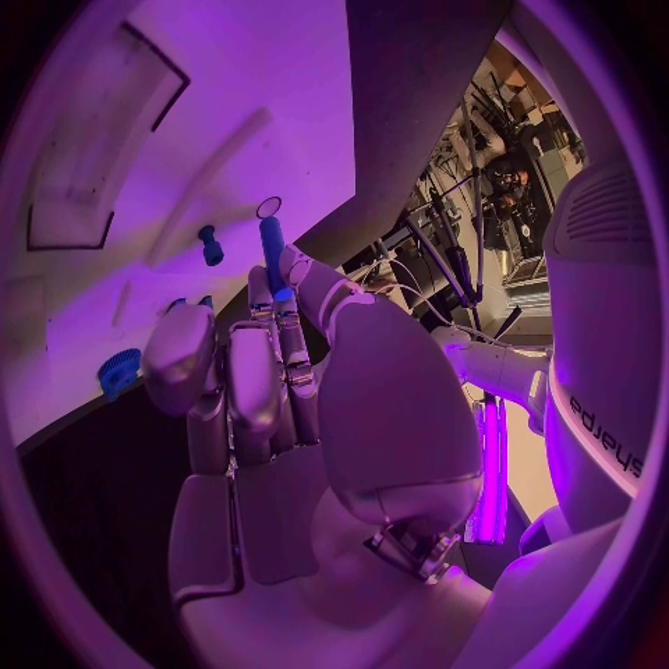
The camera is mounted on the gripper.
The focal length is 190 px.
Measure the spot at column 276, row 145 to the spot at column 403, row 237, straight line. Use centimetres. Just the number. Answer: 135.5
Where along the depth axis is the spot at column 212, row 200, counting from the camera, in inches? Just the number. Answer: 3.5
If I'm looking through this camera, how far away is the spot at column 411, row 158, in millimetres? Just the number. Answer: 199
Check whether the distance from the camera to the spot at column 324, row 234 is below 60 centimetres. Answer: yes
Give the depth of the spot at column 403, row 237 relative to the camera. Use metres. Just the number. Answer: 1.229
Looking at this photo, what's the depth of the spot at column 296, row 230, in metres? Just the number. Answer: 0.208
